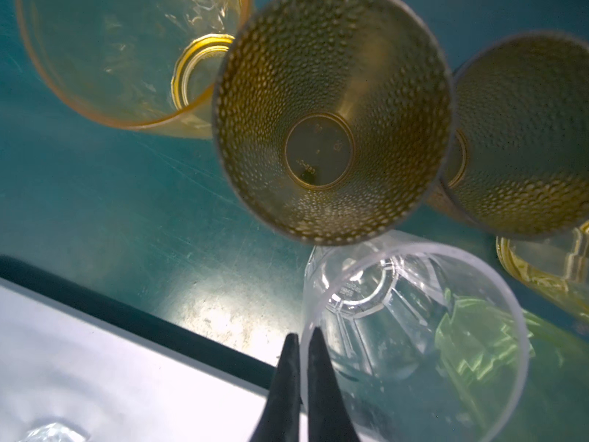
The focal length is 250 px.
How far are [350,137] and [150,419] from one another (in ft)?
0.82

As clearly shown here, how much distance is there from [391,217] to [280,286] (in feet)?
0.40

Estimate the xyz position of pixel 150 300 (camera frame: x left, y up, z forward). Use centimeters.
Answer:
(10.9, -5.5, 19.3)

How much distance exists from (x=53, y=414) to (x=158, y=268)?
14.2cm

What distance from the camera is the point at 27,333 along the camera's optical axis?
0.20 metres

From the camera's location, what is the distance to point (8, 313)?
0.20 m

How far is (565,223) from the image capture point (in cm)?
9.0

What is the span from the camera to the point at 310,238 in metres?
0.08

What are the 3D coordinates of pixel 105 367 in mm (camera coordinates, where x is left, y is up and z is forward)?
(145, -105, 200)

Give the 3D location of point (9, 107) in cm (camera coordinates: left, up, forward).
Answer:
(21.1, 7.8, 17.9)

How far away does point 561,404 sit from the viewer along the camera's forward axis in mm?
185

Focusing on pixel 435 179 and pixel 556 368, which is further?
pixel 556 368

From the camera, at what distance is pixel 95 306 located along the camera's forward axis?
0.645ft

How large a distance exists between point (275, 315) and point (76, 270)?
15.5 centimetres

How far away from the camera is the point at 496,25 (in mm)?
151

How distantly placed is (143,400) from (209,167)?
17.6 centimetres

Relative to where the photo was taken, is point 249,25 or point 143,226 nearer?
point 249,25

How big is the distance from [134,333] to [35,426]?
111 millimetres

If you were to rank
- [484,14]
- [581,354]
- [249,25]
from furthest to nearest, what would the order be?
[581,354], [484,14], [249,25]

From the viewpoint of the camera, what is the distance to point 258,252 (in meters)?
0.18

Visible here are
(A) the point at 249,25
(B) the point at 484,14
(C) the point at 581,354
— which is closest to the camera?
(A) the point at 249,25

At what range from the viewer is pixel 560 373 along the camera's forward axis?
0.594ft
